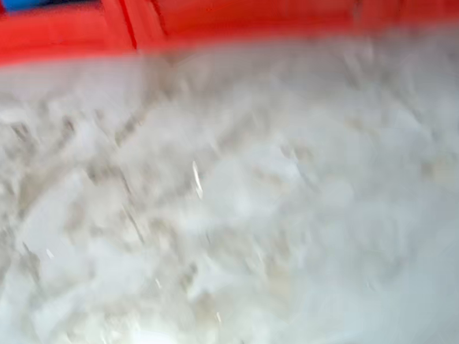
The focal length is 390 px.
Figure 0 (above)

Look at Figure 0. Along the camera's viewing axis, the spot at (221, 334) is 23.7 centimetres out.
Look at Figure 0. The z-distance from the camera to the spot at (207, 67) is 22.9 centimetres.
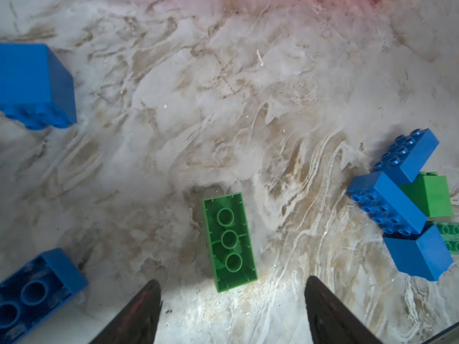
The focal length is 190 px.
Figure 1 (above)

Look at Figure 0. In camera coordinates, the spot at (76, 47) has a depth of 20.1 centimetres.
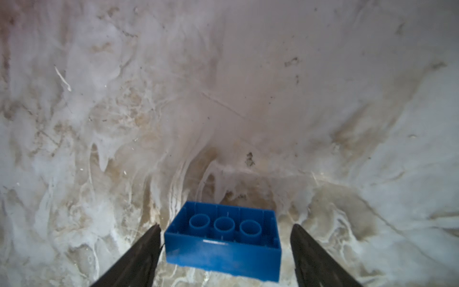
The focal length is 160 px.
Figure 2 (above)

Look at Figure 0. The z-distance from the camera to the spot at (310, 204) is 22.9 centimetres.
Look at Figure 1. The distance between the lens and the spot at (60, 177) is 14.6 centimetres.
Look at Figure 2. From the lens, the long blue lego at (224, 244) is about 8.4 centimetres away.
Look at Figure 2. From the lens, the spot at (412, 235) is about 9.7 centimetres away.
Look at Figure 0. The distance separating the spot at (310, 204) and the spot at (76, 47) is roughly 15.3 centimetres.
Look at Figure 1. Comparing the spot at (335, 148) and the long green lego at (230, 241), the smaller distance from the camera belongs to the long green lego at (230, 241).
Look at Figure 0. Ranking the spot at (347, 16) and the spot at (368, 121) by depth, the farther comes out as the spot at (368, 121).
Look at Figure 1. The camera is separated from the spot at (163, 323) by 14.2 centimetres.
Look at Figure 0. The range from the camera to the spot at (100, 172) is 23.7 centimetres.
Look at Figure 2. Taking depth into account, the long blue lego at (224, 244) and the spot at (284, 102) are 8.1 centimetres apart.
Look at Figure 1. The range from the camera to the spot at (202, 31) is 19.7 centimetres.
